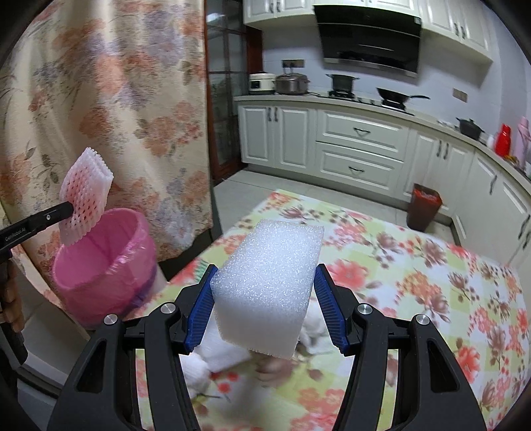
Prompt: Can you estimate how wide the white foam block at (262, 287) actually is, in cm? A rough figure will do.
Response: 5 centimeters

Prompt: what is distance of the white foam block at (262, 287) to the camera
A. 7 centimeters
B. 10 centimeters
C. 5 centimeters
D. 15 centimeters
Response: B.

